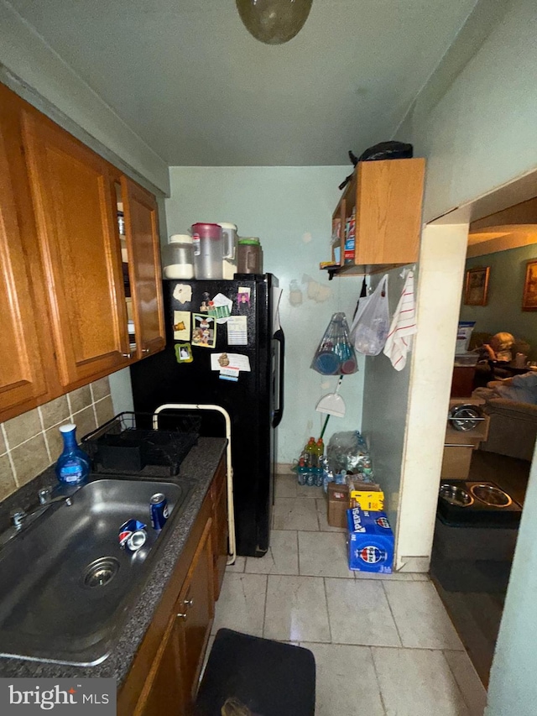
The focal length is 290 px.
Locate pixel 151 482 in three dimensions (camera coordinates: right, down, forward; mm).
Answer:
(-485, 515, 1209)

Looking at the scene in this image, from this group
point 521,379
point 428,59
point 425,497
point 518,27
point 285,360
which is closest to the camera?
point 518,27

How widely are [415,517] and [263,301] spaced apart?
148cm

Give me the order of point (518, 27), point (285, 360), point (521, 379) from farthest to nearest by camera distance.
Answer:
point (521, 379), point (285, 360), point (518, 27)

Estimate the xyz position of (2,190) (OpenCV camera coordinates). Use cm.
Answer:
(-62, -39, 67)

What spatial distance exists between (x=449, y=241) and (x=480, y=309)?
378 cm

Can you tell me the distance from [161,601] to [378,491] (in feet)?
5.16

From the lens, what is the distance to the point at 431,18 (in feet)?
3.40

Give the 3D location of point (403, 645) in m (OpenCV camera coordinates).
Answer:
(0.63, 1.35, 1.37)

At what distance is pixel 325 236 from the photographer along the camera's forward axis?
2271 mm

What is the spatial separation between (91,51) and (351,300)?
1956 mm

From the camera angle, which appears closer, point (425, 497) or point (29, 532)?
point (29, 532)

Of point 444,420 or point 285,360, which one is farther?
point 285,360

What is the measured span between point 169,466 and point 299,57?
5.95 ft

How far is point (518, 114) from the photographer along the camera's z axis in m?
0.80

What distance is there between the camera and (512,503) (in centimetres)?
204

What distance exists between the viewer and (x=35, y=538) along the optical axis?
3.19ft

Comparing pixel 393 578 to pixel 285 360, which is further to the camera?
pixel 285 360

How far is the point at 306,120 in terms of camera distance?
1614 millimetres

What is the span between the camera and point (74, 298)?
91 cm

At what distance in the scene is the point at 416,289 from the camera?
56.1 inches

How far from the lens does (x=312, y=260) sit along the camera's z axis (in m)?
2.30

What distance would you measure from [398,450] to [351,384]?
881 millimetres
